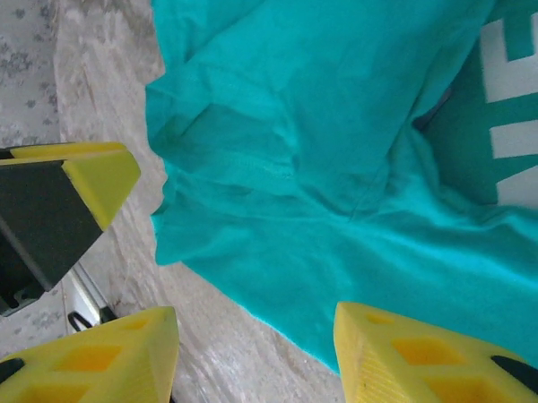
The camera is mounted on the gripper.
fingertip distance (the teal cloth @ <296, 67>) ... 8.9cm
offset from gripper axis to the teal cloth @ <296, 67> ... right 1.5cm / up 5.7cm
